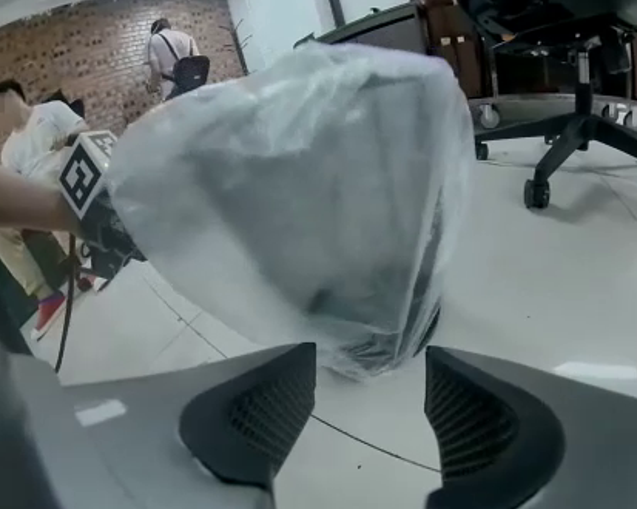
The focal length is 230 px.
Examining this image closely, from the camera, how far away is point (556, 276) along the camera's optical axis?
227 millimetres

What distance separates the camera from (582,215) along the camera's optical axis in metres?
0.28

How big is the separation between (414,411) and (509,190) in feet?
1.78

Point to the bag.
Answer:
(295, 184)

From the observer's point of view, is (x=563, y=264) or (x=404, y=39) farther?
(x=404, y=39)

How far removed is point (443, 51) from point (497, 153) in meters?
0.72

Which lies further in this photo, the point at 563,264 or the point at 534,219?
the point at 534,219

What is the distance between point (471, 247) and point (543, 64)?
158.9cm

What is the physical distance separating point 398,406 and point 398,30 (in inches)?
60.32

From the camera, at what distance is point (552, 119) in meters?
0.37

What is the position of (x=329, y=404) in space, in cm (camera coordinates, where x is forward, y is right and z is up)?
(24.0, 0.6, -16.9)

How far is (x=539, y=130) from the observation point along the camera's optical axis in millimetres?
415

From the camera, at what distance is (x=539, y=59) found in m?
0.72

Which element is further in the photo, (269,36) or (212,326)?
(269,36)

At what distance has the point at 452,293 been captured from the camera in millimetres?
292

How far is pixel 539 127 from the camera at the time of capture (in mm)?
411

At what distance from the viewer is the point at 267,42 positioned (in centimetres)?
226.1

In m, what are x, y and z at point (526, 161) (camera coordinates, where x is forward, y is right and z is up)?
(0.527, 0.659, 0.302)
